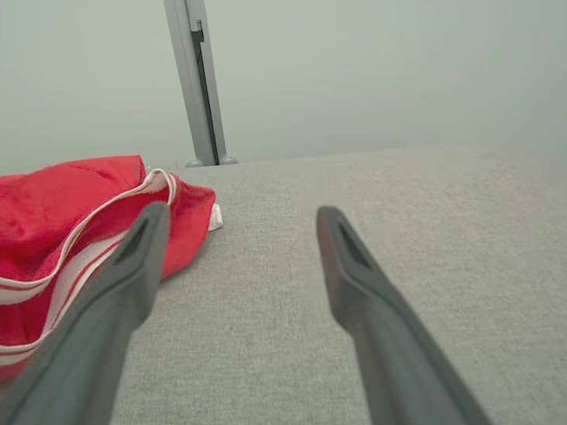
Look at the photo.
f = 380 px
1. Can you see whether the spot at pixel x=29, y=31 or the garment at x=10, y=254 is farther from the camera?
The spot at pixel x=29, y=31
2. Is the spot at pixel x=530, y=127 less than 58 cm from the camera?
No
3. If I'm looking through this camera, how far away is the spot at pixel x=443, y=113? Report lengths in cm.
71.6 cm
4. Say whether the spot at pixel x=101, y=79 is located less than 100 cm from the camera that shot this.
Yes
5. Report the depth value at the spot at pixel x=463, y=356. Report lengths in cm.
22.1 cm
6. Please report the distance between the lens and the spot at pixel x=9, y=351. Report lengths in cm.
18.9 cm
